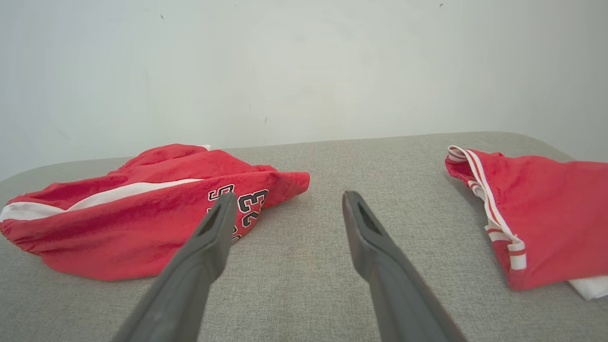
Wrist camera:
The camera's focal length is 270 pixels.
Input: More than 150 centimetres between the camera and the point at (14, 48)?
[A] No
[B] Yes
Output: [A] No
Input: Depth comparison between the point at (507, 280) and the point at (306, 59): which is farther?
[A] the point at (306, 59)
[B] the point at (507, 280)
Output: [A] the point at (306, 59)
Input: How far is the point at (507, 280) from the point at (439, 88)?
[A] 50 centimetres
[B] 96 centimetres
[C] 26 centimetres
[D] 184 centimetres
Output: [A] 50 centimetres
Input: Which of these is closer to the viewer: the point at (439, 88) or the point at (402, 317)?
[A] the point at (439, 88)
[B] the point at (402, 317)
Output: [B] the point at (402, 317)
Input: does the point at (589, 300) sit further than 9 centimetres away from the lens
[A] Yes
[B] No
Output: [A] Yes
